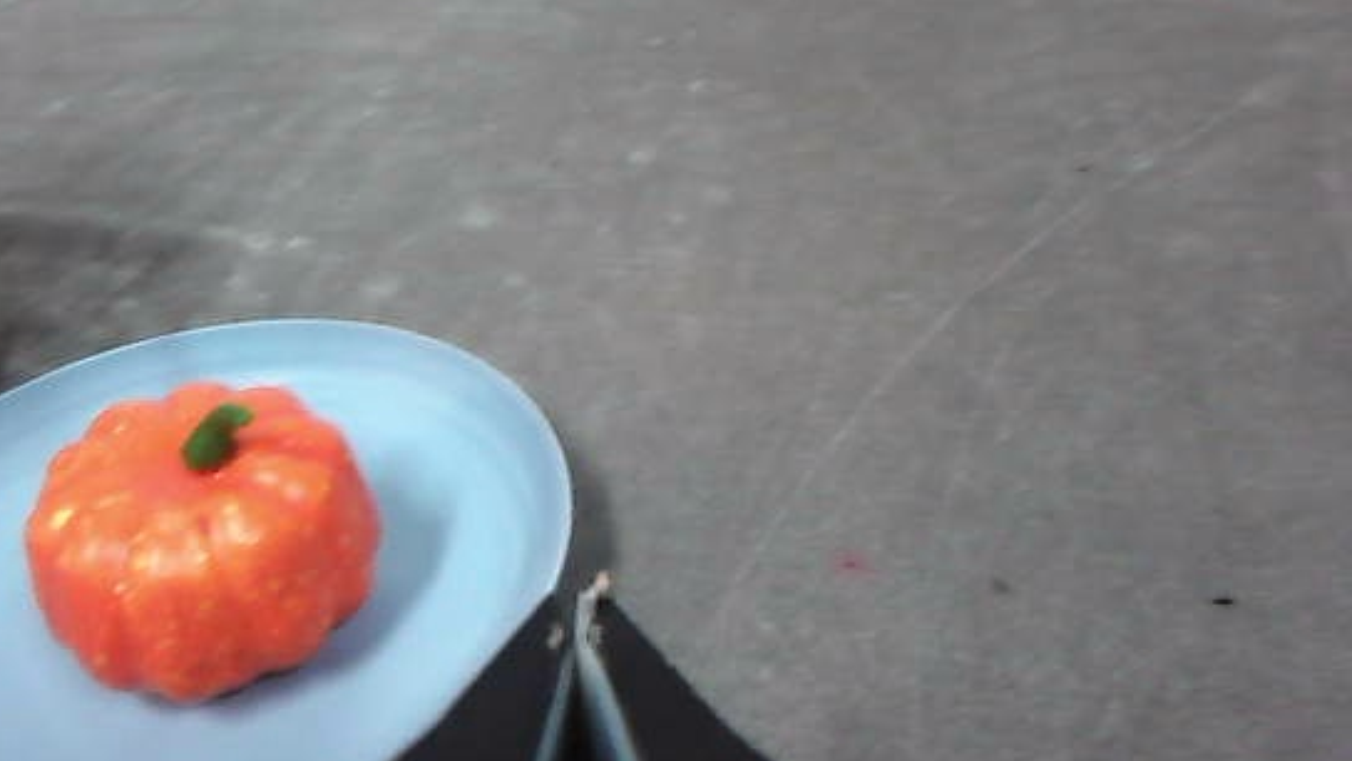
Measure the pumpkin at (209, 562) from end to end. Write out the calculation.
Actual size ≈ 7.4 cm
Opposite edges: (155, 401), (249, 682)
Apparent size = √((249 - 155)² + (682 - 401)²) = 296 px
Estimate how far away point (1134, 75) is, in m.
0.53
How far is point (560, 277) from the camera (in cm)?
42.7
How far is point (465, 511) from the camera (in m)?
0.32
